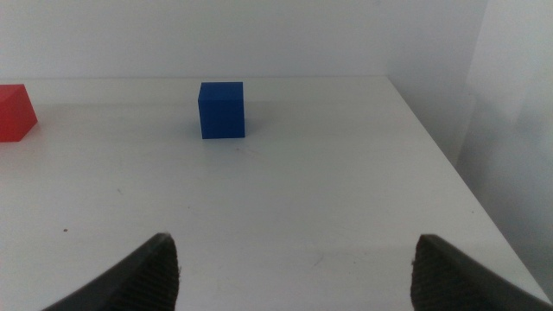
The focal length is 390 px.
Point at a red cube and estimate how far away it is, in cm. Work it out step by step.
Pixel: (18, 117)
Edges: (18, 85), (18, 141)
Apparent size = 141 - 85 = 56 px
Real size ≈ 6.7 cm
Distance = focal length × real size / apparent size = 390 × 6.7 / 56 = 46.7 cm
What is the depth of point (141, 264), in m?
0.093
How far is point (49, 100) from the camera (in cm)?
56.3
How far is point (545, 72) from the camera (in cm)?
49.5
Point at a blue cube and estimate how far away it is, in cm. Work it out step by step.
Pixel: (221, 94)
Edges: (220, 82), (222, 138)
Apparent size = √((222 - 220)² + (138 - 82)²) = 56 px
Real size ≈ 6.7 cm
Distance = focal length × real size / apparent size = 390 × 6.7 / 56 = 46.7 cm
